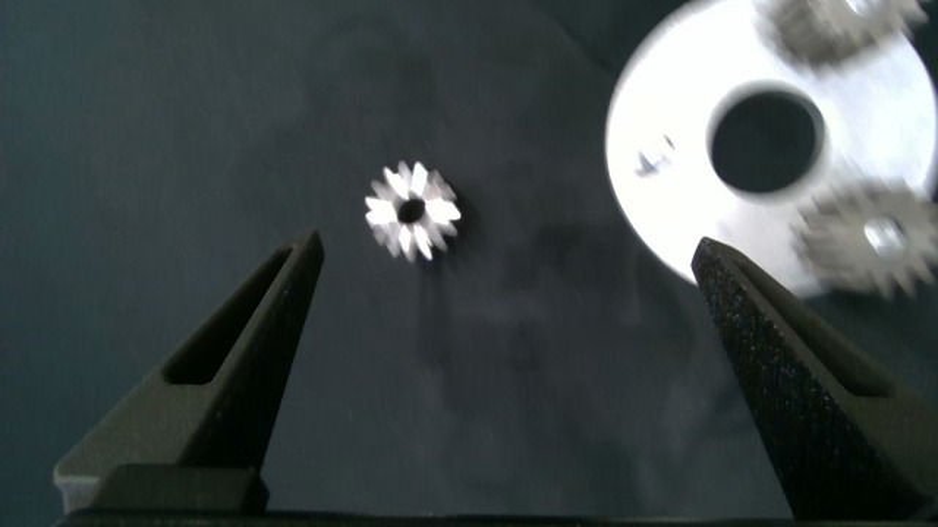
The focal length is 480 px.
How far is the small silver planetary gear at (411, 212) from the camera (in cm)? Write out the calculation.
True size ≈ 4.0 cm
Edges: (383, 244), (442, 179)
Size in pixels = sqrt((442 - 383)^2 + (244 - 179)^2) = 88 px
Distance from the camera = focal length * true size / size in pixels = 480 * 4.0 / 88 = 21.8 cm
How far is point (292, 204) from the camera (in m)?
0.247
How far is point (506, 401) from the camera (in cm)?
23.9
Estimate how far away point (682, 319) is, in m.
0.225
